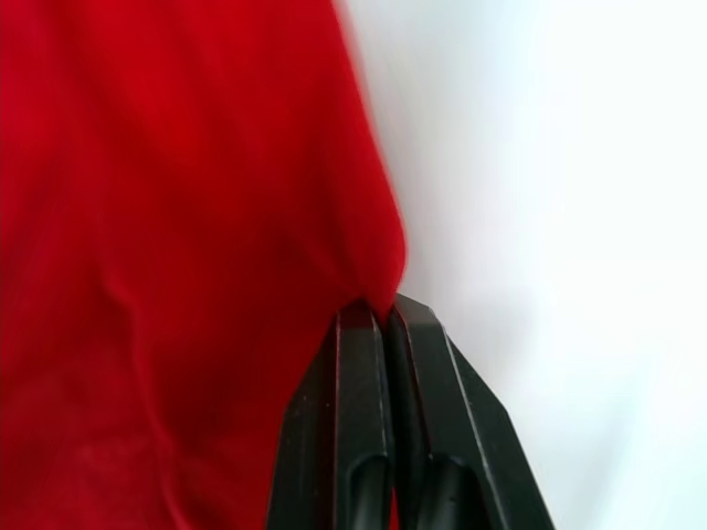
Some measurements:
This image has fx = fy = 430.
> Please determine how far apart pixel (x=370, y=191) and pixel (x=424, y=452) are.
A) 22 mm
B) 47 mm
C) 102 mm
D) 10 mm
B) 47 mm
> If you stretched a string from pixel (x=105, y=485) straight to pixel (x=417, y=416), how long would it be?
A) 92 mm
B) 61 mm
A) 92 mm
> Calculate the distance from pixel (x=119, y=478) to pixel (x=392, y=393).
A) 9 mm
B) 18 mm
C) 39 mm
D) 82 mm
D) 82 mm
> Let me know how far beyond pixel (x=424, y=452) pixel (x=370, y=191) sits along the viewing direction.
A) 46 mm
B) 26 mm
B) 26 mm
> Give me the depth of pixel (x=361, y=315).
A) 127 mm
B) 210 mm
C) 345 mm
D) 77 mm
D) 77 mm
